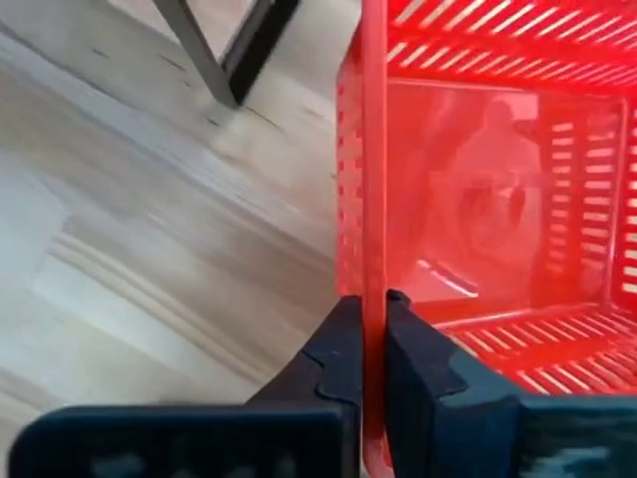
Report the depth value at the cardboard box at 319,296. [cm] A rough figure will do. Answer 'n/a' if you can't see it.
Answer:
n/a
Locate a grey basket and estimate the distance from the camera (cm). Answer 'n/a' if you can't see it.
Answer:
n/a
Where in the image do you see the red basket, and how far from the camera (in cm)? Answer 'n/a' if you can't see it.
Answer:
518,199, 20 centimetres
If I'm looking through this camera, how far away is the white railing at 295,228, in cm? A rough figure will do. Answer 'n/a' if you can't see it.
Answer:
n/a
